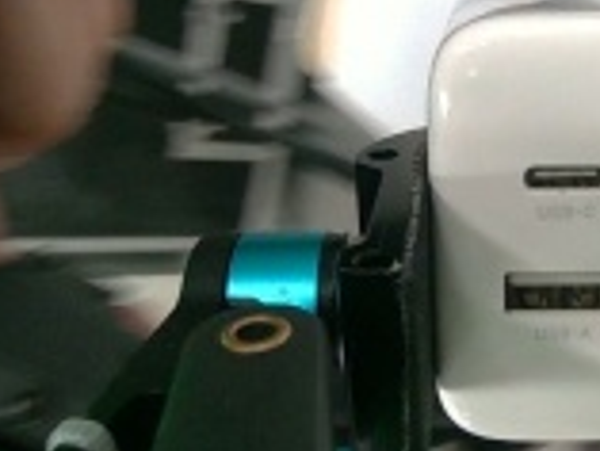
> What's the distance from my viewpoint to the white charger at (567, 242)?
0.103 m from the camera.
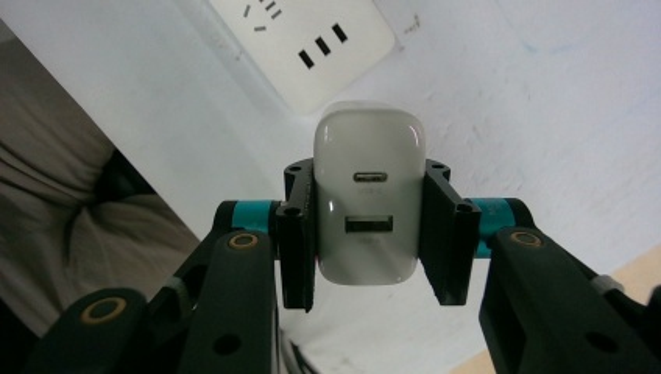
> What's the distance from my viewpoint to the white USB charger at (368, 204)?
0.107 m from the camera.
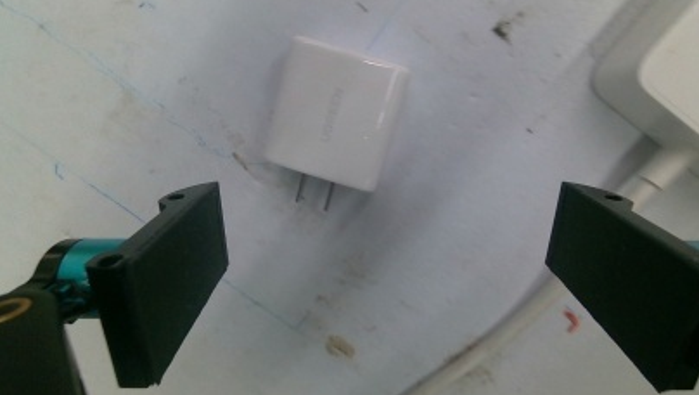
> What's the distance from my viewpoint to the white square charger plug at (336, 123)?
0.140 m from the camera.
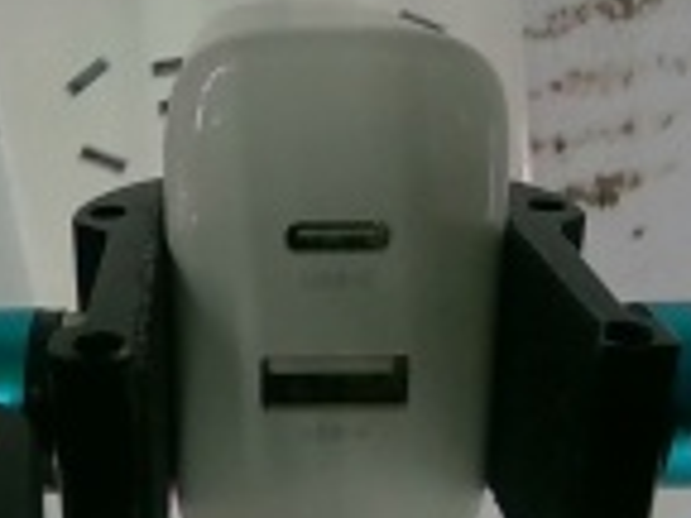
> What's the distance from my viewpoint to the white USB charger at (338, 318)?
0.100 m from the camera.
